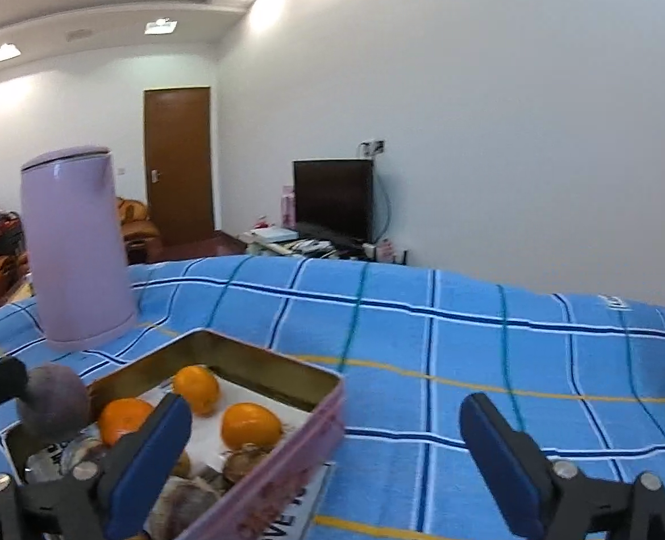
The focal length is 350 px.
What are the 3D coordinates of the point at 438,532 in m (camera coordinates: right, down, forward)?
(0.059, 0.139, 0.142)

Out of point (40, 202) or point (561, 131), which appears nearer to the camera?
point (40, 202)

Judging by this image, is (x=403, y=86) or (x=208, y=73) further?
(x=208, y=73)

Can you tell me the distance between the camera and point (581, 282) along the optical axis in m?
1.04

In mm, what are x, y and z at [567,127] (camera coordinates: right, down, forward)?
(851, -540, 979)

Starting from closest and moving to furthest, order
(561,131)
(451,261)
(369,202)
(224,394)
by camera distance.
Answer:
(224,394), (561,131), (451,261), (369,202)

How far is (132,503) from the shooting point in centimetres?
6.0

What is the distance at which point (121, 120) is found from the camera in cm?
340.8

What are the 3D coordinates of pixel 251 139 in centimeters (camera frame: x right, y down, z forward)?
(-78.6, -129.9, 321.4)

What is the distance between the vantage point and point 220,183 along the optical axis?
13.731 ft

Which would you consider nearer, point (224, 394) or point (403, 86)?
point (224, 394)

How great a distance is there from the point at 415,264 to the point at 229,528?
1698 mm

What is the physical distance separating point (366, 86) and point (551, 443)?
200.6 cm

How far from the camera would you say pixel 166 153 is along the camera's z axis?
150.88 inches

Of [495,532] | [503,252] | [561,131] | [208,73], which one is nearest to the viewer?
[495,532]

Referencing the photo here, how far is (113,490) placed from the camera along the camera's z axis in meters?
0.06

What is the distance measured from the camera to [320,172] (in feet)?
6.82

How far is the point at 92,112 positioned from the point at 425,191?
396.1 cm

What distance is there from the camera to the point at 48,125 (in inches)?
111.10

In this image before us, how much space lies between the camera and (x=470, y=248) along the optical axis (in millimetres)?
1456

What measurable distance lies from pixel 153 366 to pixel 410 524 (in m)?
0.22

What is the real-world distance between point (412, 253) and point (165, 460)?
5.721ft

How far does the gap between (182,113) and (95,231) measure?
433.1 cm
